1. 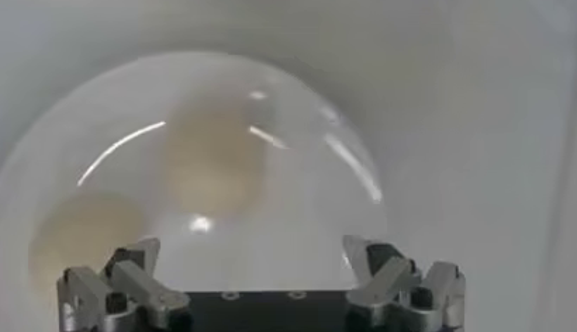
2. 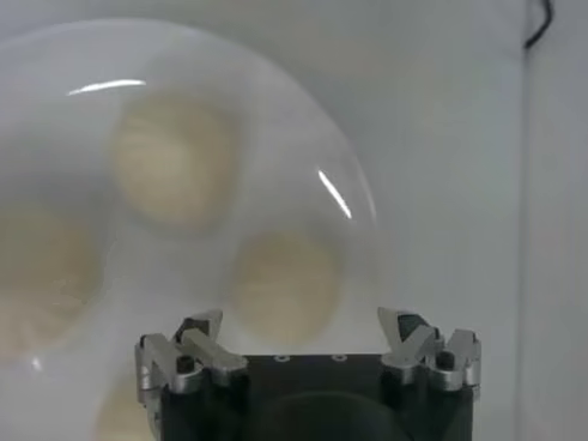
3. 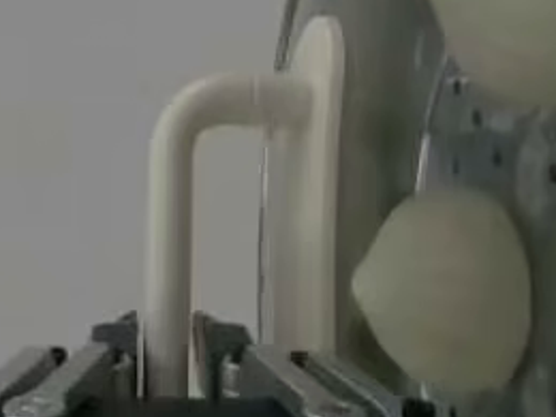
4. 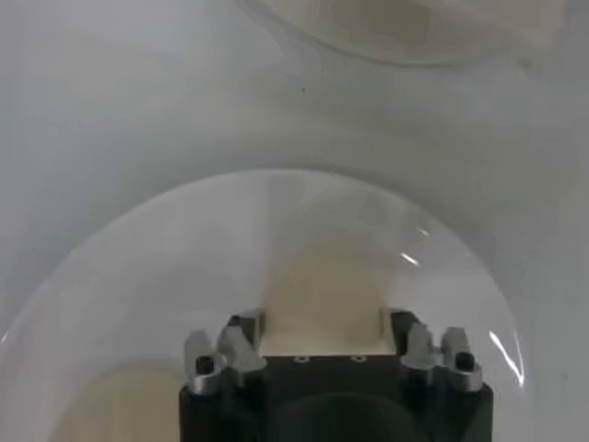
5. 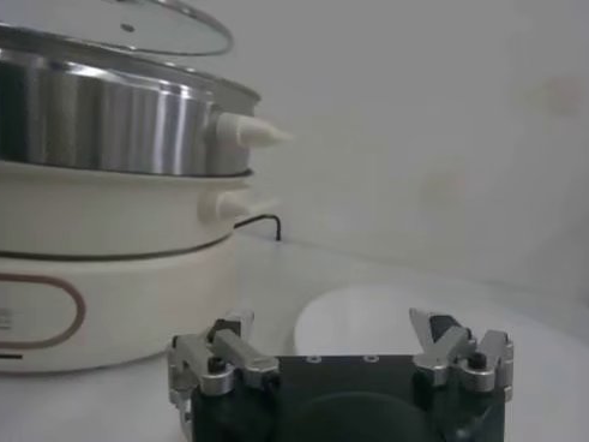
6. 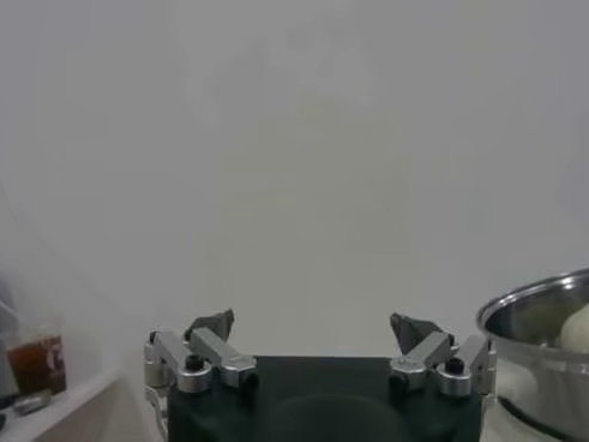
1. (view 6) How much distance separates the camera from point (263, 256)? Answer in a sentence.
The camera is separated from point (263, 256) by 69.4 centimetres.
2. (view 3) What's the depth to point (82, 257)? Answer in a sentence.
From the look of it, point (82, 257) is 49.0 centimetres from the camera.
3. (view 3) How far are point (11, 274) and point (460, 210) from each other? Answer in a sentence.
The 3D distance between point (11, 274) and point (460, 210) comes to 32.2 centimetres.
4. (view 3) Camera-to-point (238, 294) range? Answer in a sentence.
Along the camera's viewing axis, point (238, 294) is 52.9 centimetres out.
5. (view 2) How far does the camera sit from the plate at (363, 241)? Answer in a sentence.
The image puts the plate at (363, 241) at a depth of 31.7 centimetres.
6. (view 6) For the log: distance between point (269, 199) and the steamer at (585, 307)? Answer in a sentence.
Point (269, 199) and the steamer at (585, 307) are 46.9 centimetres apart.
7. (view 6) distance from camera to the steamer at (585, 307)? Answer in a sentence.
Measured from the camera, the steamer at (585, 307) is 43.8 centimetres away.
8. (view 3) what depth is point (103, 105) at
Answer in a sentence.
Measured from the camera, point (103, 105) is 50.1 centimetres away.
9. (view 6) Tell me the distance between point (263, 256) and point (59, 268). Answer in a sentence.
The real-world distance between point (263, 256) and point (59, 268) is approximately 37.5 centimetres.
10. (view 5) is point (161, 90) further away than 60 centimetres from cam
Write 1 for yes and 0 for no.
0
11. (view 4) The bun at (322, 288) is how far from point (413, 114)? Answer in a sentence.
The segment joining point (413, 114) and the bun at (322, 288) has a length of 12.2 centimetres.
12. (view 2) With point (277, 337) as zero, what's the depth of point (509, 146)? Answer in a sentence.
The difference in camera distance, point (509, 146) minus point (277, 337), is 12.6 centimetres.
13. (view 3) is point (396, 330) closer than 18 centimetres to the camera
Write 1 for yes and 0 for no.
0
